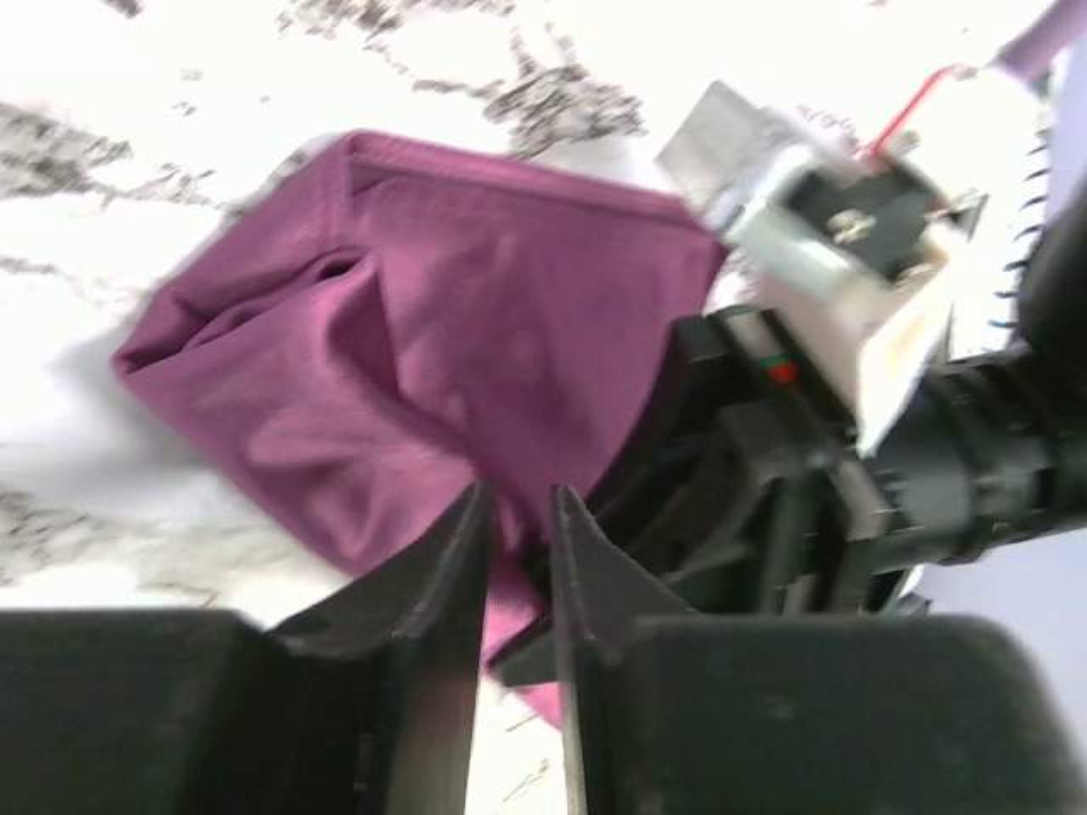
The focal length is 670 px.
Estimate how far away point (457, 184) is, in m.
0.179
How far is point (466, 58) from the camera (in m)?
0.171
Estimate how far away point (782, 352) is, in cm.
16.3
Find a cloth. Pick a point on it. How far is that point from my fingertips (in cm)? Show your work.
Where the fingertips would meet: pixel (519, 499), depth ≈ 14.9 cm
Cloth: pixel (432, 318), depth ≈ 18.5 cm
Forward = object depth − fingertip depth = 18.5 − 14.9 = 3.6 cm
Right of the fingertips ≈ -2.6 cm
Down from the fingertips ≈ -4.6 cm
Total distance = √(forward² + right² + down²) = √(3.6² + (-2.6)² + (-4.6)²) = 6.4 cm
